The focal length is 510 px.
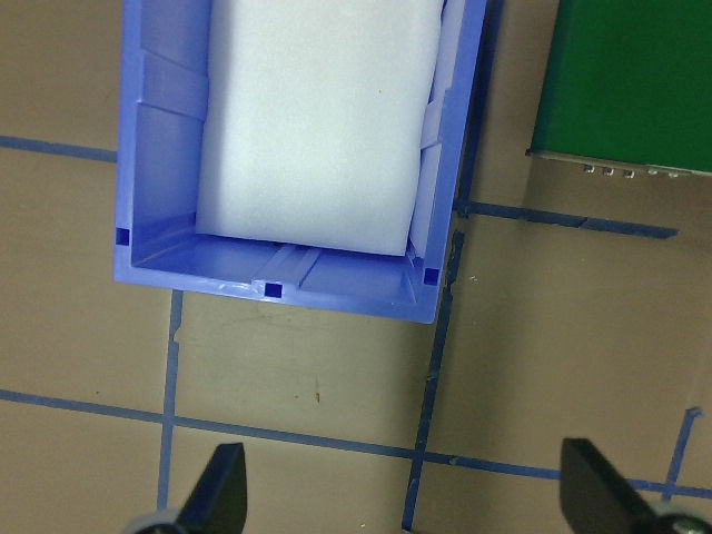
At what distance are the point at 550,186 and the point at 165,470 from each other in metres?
0.443

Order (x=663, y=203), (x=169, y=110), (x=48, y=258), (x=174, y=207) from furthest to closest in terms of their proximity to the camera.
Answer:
(x=48, y=258), (x=663, y=203), (x=174, y=207), (x=169, y=110)

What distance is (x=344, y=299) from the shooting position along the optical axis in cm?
32.2

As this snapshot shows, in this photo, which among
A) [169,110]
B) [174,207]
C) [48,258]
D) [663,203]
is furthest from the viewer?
[48,258]

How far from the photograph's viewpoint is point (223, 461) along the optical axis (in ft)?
0.418

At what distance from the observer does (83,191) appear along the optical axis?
450 millimetres

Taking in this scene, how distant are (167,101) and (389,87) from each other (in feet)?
0.530

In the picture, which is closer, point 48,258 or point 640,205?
point 640,205

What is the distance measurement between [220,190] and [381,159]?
0.426ft

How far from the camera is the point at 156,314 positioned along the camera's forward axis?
1.537ft

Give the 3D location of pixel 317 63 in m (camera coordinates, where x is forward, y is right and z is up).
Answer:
(0.392, -0.033, 0.155)

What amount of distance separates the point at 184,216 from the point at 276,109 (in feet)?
0.356

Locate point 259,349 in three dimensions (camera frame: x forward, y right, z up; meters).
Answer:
(0.471, -0.092, -0.075)

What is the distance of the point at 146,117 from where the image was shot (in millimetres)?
312

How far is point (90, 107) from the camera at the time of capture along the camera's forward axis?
1.427 feet

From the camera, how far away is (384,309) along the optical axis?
1.058ft

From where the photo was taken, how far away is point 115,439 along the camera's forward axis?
496 mm

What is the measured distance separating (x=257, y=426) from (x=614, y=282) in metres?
0.348

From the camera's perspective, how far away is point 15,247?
46.2 centimetres

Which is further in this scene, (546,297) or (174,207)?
(546,297)

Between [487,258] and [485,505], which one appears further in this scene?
[485,505]

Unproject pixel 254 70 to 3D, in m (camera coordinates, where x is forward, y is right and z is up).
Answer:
(0.394, -0.081, 0.151)

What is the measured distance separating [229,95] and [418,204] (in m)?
0.169
